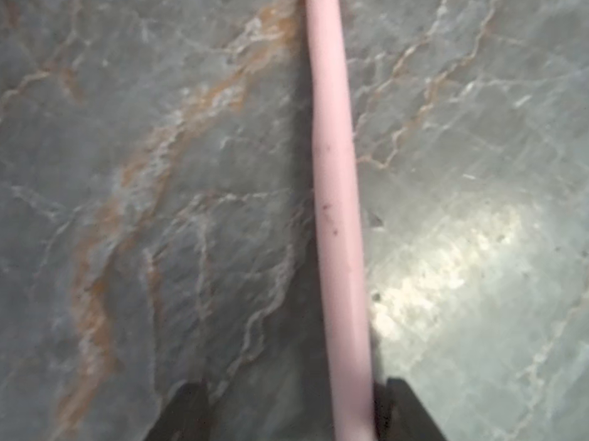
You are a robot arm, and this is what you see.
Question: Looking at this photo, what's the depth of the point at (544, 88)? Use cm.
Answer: It's 9.6 cm away.

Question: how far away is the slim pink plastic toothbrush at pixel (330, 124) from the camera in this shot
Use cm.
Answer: 8.9 cm or so.

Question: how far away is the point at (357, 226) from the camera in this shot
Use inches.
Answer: Maybe 3.7 in.

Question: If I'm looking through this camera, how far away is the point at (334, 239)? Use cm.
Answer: The camera is 9.3 cm from the point at (334, 239).

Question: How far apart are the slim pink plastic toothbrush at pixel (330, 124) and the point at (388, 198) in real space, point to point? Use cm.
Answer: Best guess: 2.2 cm.

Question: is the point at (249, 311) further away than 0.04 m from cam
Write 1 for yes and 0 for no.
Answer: 1

